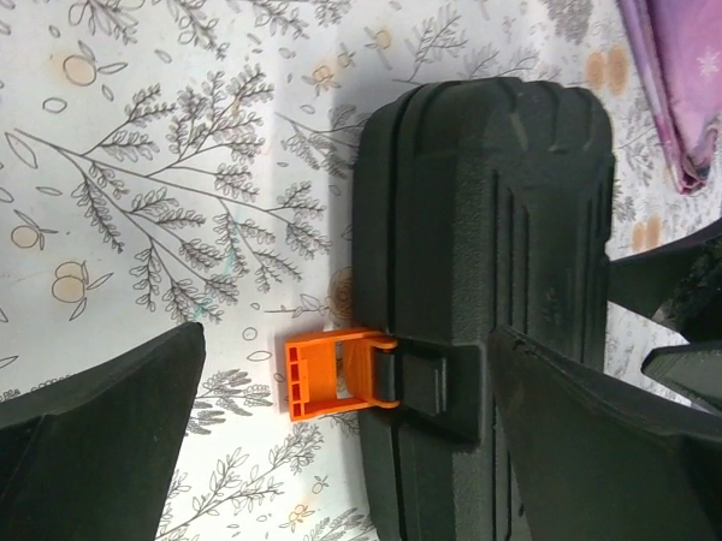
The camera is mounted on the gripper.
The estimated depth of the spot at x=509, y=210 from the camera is 19 cm.
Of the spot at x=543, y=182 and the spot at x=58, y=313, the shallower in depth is the spot at x=58, y=313.
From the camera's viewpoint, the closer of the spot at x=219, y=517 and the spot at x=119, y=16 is the spot at x=119, y=16.
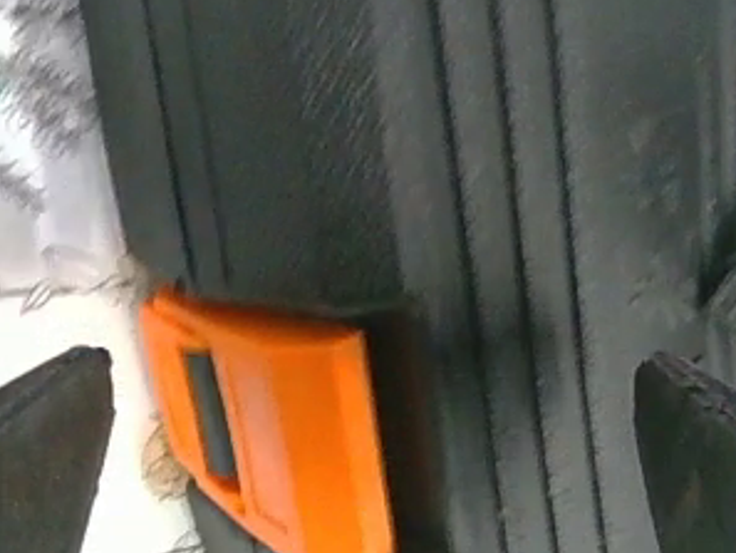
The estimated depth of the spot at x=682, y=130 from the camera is 16 cm.
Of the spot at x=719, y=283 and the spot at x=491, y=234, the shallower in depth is the spot at x=491, y=234.
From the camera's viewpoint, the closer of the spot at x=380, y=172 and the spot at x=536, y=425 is the spot at x=380, y=172.
